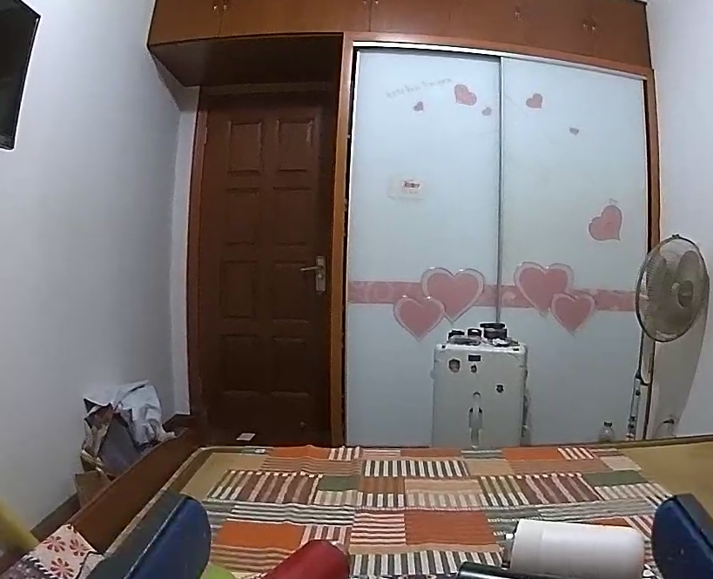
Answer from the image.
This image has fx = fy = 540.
1. Say the depth of point [544, 45].
Point [544, 45] is at a depth of 2.35 meters.
2. Camera-to-point [595, 470] range?
Point [595, 470] is at a depth of 1.33 meters.
3. Please tell me whether point [495, 133] or point [70, 145] is farther from the camera.
Comparing point [70, 145] and point [495, 133], the more distant object is point [495, 133].
4. Is point [448, 394] at less than 1 meter from the camera?
no
